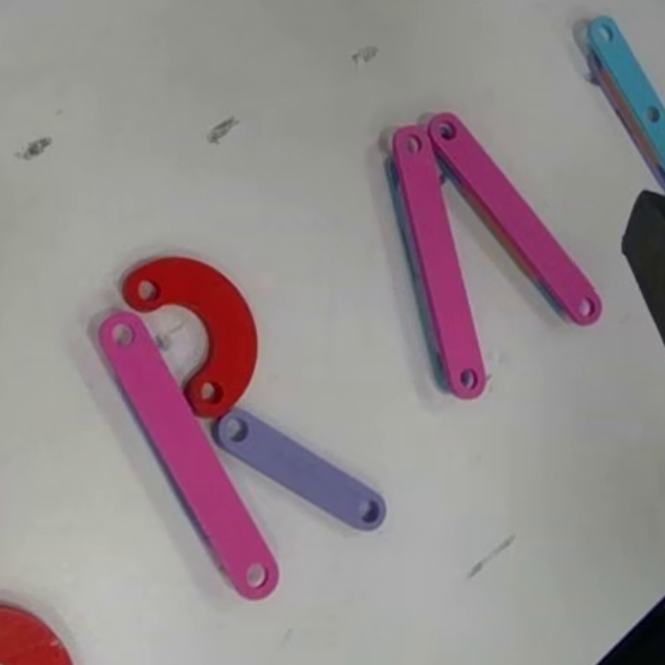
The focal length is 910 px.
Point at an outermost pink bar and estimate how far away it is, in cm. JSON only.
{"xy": [472, 165], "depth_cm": 44.4}
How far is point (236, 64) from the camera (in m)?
0.425
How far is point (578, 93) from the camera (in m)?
0.490
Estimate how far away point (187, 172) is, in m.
0.407
